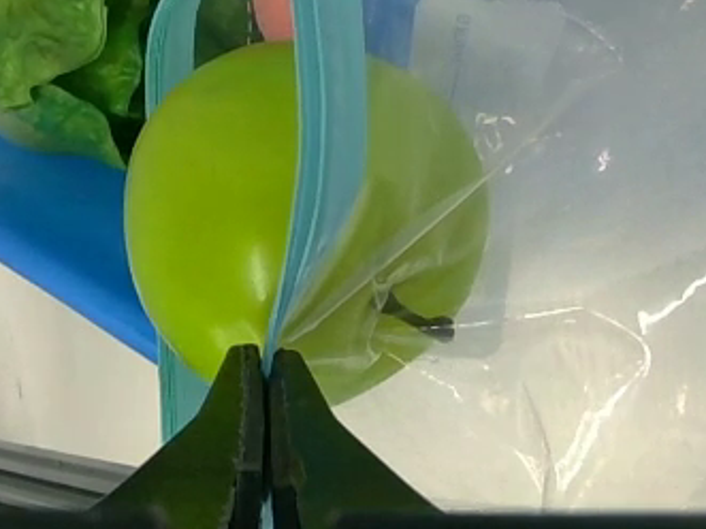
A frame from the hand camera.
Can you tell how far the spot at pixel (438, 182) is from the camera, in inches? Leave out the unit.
6.8

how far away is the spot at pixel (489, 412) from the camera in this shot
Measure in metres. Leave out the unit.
0.349

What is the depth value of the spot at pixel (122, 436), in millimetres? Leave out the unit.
519

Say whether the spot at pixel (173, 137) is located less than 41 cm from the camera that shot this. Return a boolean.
True

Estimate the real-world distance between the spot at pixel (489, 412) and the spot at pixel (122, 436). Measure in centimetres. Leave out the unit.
26.8

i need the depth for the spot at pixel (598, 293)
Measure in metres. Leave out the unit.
0.318

